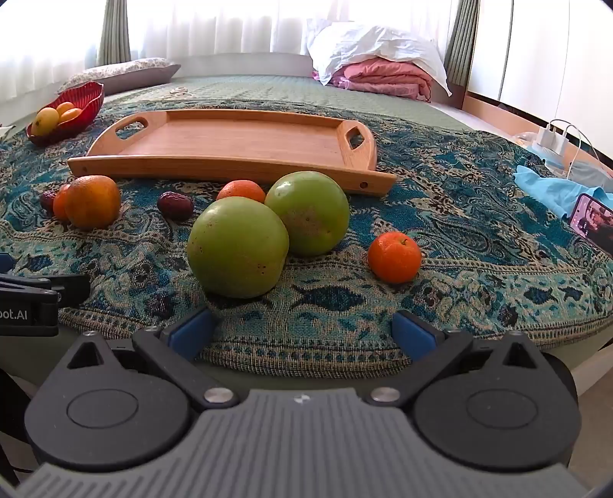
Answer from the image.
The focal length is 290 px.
Q1. Exceeds 2 cm in width: the big orange at (394, 256)?
A1. yes

Q2. Distance of the big orange at (394, 256) relative to the red bowl at (88, 97)?
A2. 78.0 cm

